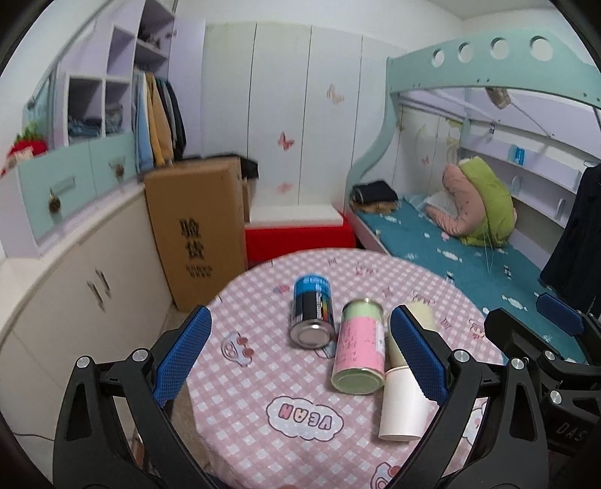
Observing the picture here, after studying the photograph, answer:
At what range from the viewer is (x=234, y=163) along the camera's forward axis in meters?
1.060

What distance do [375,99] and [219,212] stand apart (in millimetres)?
1444

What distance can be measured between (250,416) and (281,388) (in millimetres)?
61

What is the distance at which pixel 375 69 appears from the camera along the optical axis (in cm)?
135.5

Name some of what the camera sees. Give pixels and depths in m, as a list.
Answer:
- table (244,395): 0.252 m

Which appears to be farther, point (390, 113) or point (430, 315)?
point (390, 113)

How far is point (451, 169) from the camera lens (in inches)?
55.21

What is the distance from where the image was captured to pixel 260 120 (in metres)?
1.461

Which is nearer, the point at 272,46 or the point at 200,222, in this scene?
the point at 200,222

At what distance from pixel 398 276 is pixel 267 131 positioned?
55.61 inches

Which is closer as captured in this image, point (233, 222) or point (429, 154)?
point (233, 222)

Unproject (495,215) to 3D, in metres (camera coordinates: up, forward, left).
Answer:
(0.178, 1.113, -1.282)

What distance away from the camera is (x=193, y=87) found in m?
1.184

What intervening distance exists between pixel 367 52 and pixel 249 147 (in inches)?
47.89

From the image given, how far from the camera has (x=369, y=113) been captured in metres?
1.535

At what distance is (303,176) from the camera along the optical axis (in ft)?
5.624

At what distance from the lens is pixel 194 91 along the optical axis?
1204 mm

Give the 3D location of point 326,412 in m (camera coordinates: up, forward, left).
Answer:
(-0.218, 0.235, -0.033)
